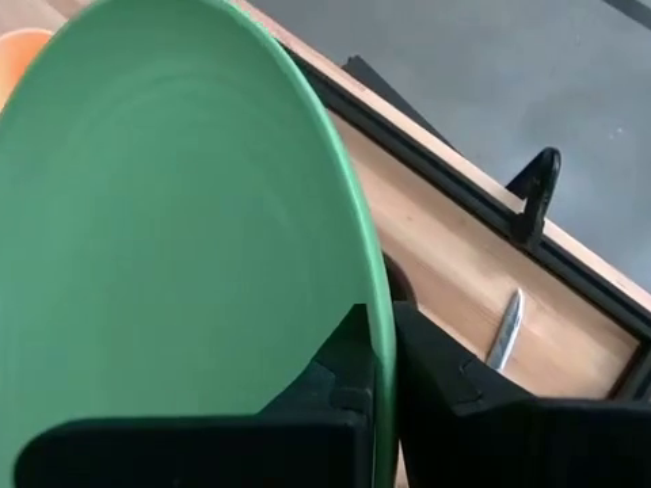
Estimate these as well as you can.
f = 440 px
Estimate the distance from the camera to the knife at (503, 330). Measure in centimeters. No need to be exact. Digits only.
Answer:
41
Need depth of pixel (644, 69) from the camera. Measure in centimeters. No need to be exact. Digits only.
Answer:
142
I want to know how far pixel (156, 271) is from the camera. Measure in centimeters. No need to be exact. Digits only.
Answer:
18
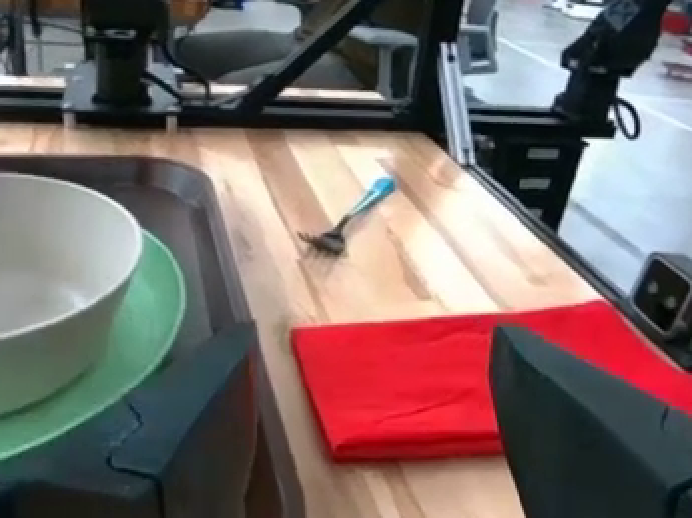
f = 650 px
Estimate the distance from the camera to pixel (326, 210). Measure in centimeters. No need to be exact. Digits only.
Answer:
60
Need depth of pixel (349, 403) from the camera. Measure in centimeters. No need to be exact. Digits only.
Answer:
35
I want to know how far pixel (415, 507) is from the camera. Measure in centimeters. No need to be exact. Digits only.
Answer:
31
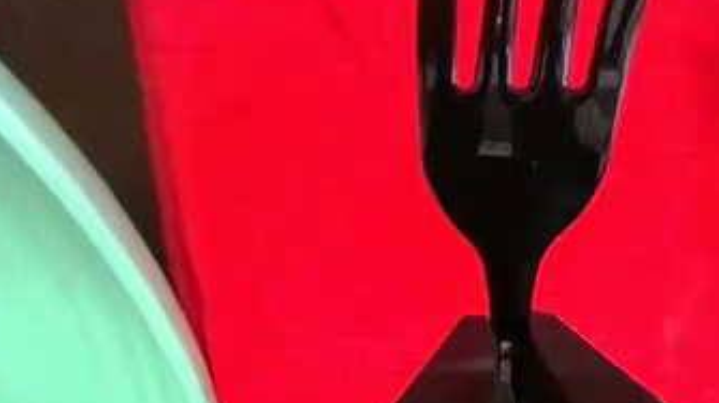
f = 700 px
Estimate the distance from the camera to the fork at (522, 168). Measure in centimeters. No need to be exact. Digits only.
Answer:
10
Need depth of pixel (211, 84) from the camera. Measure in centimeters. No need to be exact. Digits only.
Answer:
13
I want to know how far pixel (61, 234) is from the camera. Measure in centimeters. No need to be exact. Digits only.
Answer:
13
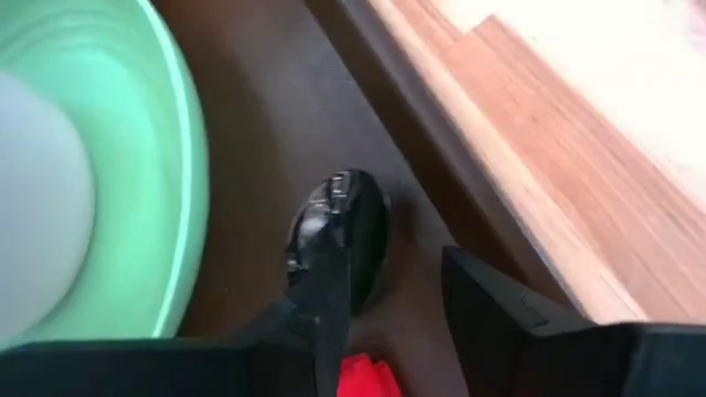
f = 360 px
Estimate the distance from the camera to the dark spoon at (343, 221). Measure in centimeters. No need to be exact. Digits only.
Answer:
12
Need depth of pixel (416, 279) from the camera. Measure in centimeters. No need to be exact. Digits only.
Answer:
14
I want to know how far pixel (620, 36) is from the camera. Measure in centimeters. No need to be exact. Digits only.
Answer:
13
